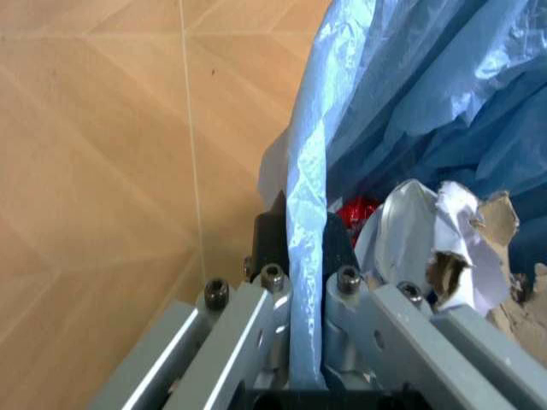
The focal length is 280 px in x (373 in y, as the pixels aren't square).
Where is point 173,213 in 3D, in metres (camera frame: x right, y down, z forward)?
(-0.154, 0.010, 0.439)

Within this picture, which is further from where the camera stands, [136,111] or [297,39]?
[297,39]

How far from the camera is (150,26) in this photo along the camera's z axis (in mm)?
586

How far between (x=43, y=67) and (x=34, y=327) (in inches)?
14.04

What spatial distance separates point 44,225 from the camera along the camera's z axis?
39.5 cm

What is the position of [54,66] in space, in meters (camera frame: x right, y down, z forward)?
(-0.397, -0.192, 0.504)

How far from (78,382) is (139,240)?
15.1 cm

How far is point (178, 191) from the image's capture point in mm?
455

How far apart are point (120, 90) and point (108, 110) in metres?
0.042

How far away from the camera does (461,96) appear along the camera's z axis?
161 millimetres

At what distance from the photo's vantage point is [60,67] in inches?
19.89

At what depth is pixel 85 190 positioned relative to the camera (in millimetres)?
427

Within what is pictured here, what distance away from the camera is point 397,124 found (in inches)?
7.37

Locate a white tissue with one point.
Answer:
(426,243)

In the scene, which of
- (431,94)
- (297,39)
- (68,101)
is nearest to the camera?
(431,94)

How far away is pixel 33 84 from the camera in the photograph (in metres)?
0.481

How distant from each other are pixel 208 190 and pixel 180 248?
87 mm

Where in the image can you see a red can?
(357,209)

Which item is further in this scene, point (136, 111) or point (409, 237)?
point (136, 111)
